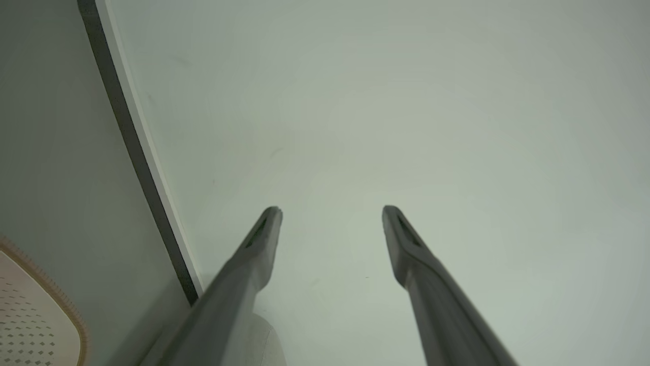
Measured in 3D, the distance from the spot at pixel <484, 179> to the spot at pixel <258, 98> is 0.567 m.
Measured in 3D, the distance from the spot at pixel <124, 307> to the spot at pixel <428, 170> is 0.792 m.
Measured in 3D, the distance from the spot at pixel <395, 30> to the spot at pixel <422, 212> is 0.421 m.
The spot at pixel <428, 170> has a depth from the camera of 0.595 m.
The spot at pixel <124, 307> lies at roughly 0.559 m from the camera.
In this image, the depth of the spot at pixel <173, 207> is roughly 0.656 m.
Of the two, the spot at pixel <484, 179> and the spot at pixel <395, 30>, the farther is the spot at pixel <484, 179>.
